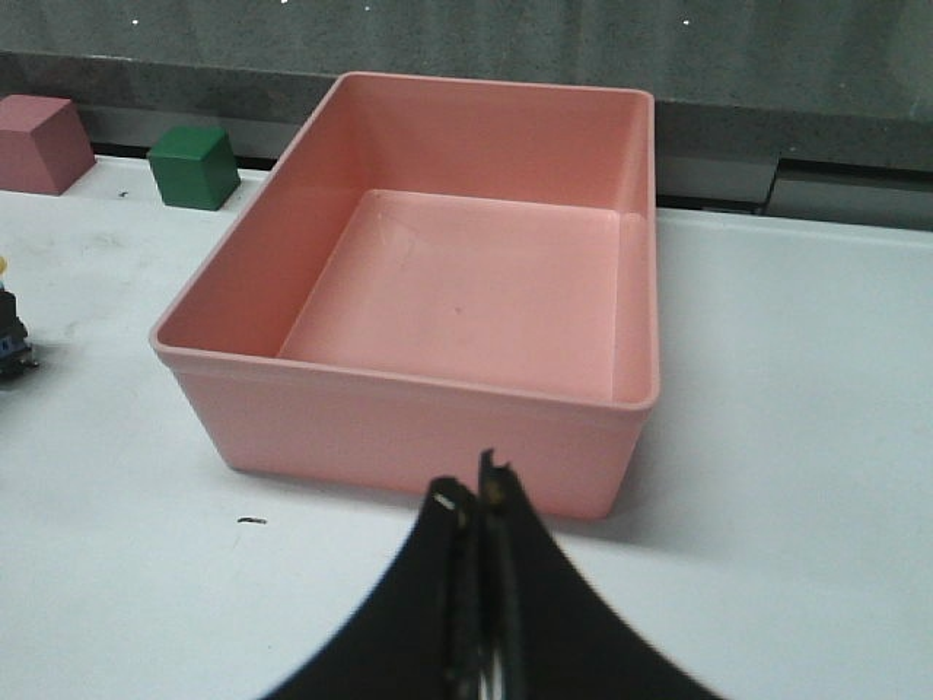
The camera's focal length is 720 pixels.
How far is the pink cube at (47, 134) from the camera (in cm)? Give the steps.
Actual size ≈ 8.0 cm
Opposite edges: (47, 98), (47, 193)
Size in the image = 193 − 98 = 95 px
Distance = focal length × actual size / size in the image = 720 × 8.0 / 95 = 60.6 cm
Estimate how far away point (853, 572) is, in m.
0.364
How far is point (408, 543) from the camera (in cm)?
9.1
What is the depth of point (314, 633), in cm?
34.6
